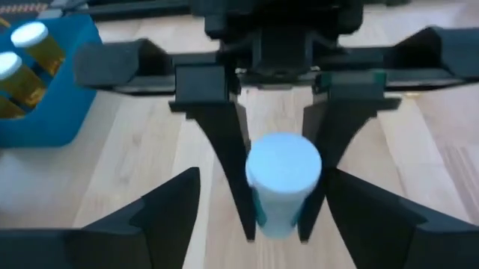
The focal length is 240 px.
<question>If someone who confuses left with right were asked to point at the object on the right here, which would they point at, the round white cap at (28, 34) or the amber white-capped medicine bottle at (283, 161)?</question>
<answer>the round white cap</answer>
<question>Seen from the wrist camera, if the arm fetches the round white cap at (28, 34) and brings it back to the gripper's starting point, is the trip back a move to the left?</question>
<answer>no</answer>
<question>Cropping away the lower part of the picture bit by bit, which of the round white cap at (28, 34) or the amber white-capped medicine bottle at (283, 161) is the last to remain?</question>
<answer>the round white cap</answer>
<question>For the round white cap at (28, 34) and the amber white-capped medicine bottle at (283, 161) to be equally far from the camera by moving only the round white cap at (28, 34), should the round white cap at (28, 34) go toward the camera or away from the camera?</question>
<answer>toward the camera</answer>
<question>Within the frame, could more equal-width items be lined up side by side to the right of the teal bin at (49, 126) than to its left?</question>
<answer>yes</answer>
